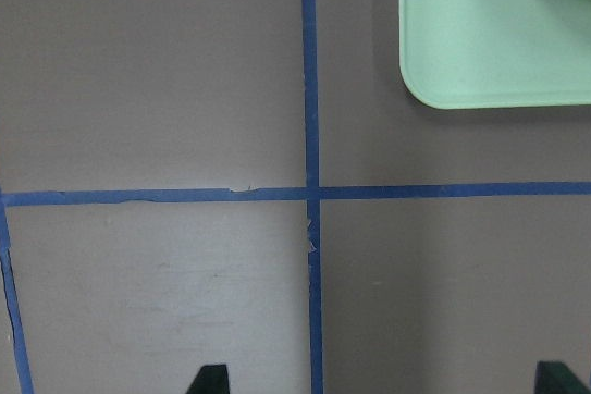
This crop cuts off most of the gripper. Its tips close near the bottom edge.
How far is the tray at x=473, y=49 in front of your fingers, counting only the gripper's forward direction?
25.0 cm along the approach axis.
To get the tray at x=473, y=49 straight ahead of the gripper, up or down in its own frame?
Move up.
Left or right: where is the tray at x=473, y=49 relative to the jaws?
Right, that's it.
